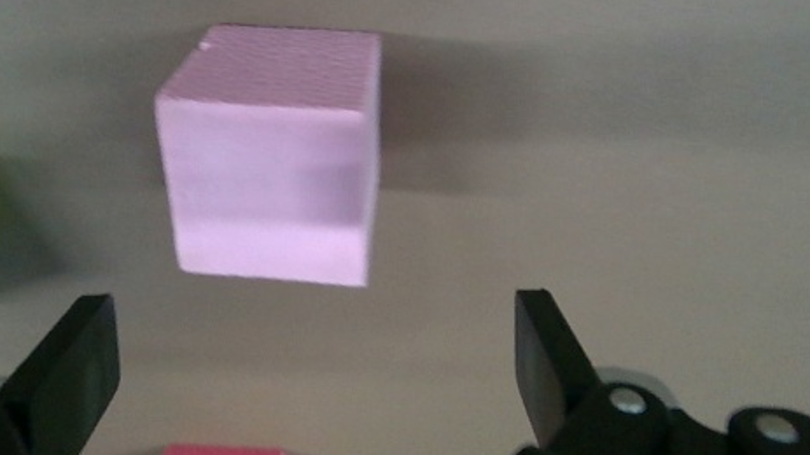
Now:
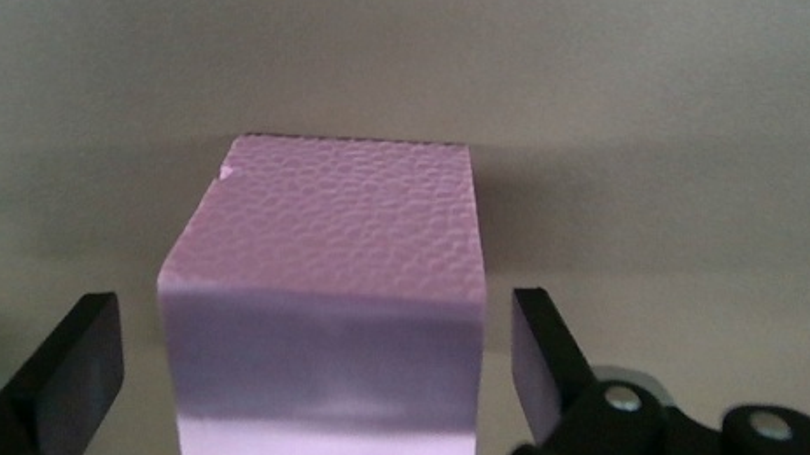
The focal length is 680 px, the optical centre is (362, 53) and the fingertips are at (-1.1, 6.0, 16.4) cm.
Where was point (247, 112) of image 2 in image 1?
[222, 7]
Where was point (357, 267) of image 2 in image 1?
[284, 94]
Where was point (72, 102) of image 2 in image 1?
[94, 0]
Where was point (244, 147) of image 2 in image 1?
[217, 31]
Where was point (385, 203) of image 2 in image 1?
[311, 64]
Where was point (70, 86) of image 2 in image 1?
out of view
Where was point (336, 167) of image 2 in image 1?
[281, 43]
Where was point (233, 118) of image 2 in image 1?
[211, 11]
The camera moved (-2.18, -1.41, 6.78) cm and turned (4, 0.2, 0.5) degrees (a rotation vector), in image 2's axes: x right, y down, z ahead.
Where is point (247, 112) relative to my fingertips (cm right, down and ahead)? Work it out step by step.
Match in image 1: (222, 7)
Lens distortion: small
Corrected for the turn = (222, 7) rotated by (-4, -0.2, -0.5) degrees = (220, 56)
Disparity in y = 56 − 112 = -56 px
Pixels from centre = 56 − 53 = 3 px
Depth = (focal length × move down − pixels from centre × move ahead) ÷ disparity = (680 × (-1.41) − 3 × 6.78) ÷ (-56) = (-958.8 − 20.34) ÷ (-56) = -979.14 ÷ (-56) = 17.5 cm
Right of the camera = (x − centre x) × depth ÷ focal length = (247 − 362) × 17.5 ÷ 680 = -3.0 cm
Down from the camera = (y − centre y) × depth ÷ focal length = (112 − 53) × 17.5 ÷ 680 = 1.5 cm
Offset = (right, down, depth) − fingertips = (-3.0, 1.5, 17.5) − (-1.1, 6.0, 16.4) = (-1.9, -4.5, 1.1) cm
Is that point where the fingertips would close? no
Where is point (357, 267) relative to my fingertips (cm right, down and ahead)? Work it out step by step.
Match in image 1: (284, 94)
Lens distortion: small
Corrected for the turn = (284, 94) rotated by (-4, -0.2, -0.5) degrees = (282, 143)
Disparity in y = 143 − 267 = -124 px
Pixels from centre = 143 − 53 = 90 px
Depth = (focal length × move down − pixels from centre × move ahead) ÷ disparity = (680 × (-1.41) − 90 × 6.78) ÷ (-124) = (-958.8 − 610.2) ÷ (-124) = -1569 ÷ (-124) = 12.7 cm
Right of the camera = (x − centre x) × depth ÷ focal length = (357 − 362) × 12.7 ÷ 680 = -0.1 cm
Down from the camera = (y − centre y) × depth ÷ focal length = (267 − 53) × 12.7 ÷ 680 = 4.0 cm
Offset = (right, down, depth) − fingertips = (-0.1, 4.0, 12.7) − (-1.1, 6.0, 16.4) = (1.0, -2.0, -3.7) cm
Is that point where the fingertips would close? no
